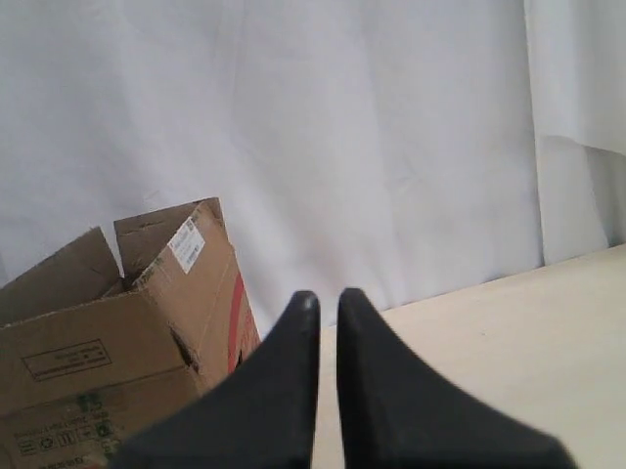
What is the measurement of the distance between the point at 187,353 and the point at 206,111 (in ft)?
1.345

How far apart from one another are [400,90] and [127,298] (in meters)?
0.514

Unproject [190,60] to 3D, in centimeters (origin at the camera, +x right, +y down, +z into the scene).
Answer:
(-16.2, -20.7, 64.4)

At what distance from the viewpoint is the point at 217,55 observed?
2.121ft

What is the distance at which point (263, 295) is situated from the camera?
2.408 ft

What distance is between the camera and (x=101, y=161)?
0.665 metres

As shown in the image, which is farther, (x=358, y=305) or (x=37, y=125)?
(x=37, y=125)

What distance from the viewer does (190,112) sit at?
661mm

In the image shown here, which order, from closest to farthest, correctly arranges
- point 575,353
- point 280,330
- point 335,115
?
point 280,330, point 575,353, point 335,115

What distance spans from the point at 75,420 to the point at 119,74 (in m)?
0.455

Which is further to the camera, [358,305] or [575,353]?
[575,353]

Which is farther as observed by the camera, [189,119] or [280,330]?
[189,119]

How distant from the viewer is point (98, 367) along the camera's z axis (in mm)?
321

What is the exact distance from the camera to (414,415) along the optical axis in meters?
0.063

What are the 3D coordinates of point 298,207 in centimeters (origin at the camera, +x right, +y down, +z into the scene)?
(-2.0, -1.2, 71.4)

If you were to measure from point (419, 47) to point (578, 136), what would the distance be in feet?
0.914

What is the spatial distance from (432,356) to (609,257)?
1.221 feet

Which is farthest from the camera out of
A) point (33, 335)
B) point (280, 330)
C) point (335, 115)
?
point (335, 115)

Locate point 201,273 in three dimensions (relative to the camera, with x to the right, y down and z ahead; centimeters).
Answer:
(-10.1, 5.3, 44.0)

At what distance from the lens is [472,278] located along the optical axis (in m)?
0.782

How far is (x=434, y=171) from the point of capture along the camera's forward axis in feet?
2.388

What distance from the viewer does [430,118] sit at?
0.707m

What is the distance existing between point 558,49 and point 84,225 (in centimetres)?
71.5
